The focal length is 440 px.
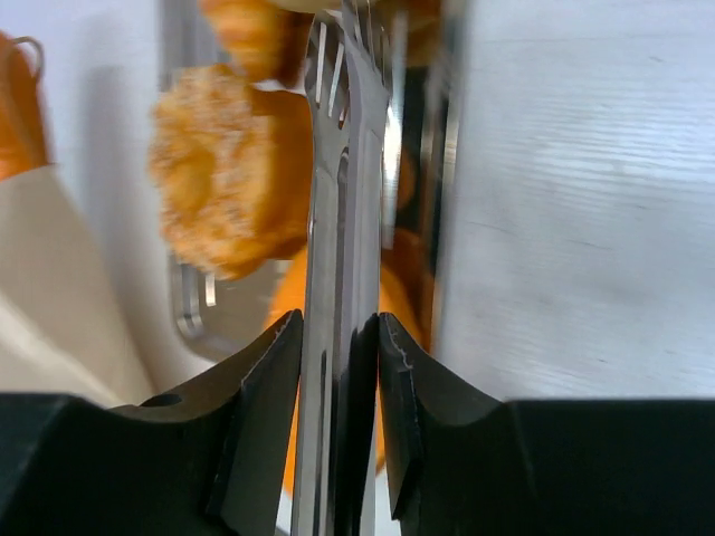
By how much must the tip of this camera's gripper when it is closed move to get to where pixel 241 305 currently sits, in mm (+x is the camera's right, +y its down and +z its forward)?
(-88, 8, 205)

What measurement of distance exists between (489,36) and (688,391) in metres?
0.195

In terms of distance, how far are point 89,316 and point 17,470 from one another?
0.377 meters

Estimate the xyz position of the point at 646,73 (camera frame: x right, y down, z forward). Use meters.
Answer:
(0.125, -0.087, 0.188)

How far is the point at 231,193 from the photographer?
21.8 cm

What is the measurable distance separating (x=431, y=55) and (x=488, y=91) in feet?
0.123

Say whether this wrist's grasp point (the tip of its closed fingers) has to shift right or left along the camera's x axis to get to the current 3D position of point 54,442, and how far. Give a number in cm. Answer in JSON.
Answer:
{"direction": "left", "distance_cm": 1.8}

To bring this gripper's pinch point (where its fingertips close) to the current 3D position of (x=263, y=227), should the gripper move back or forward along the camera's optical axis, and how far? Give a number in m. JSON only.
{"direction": "forward", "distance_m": 0.079}

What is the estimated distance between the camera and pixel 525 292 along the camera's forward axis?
233mm

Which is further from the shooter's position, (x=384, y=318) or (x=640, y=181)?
(x=640, y=181)

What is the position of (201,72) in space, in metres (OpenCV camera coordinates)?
(-0.079, -0.103, 0.220)

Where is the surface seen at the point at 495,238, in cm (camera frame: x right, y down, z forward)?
(7.5, -2.0, 23.7)

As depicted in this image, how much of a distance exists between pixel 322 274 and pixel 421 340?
14.5cm

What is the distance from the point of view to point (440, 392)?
83mm

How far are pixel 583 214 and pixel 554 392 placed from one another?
9.5 cm

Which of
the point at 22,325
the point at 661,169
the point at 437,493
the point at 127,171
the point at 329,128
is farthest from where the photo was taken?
the point at 127,171

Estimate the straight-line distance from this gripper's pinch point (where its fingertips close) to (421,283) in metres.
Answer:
0.122

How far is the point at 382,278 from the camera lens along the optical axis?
23.1 cm

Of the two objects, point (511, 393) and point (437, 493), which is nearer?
point (437, 493)

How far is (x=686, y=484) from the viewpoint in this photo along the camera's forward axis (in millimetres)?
31

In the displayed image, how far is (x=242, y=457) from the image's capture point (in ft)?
0.249

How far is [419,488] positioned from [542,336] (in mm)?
191

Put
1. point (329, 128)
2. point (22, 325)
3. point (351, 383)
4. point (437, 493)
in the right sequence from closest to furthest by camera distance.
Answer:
1. point (437, 493)
2. point (351, 383)
3. point (329, 128)
4. point (22, 325)

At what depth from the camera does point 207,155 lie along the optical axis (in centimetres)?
24.5

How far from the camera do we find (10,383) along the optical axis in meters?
0.340

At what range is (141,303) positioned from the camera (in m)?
0.438

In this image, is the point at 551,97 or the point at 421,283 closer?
the point at 551,97
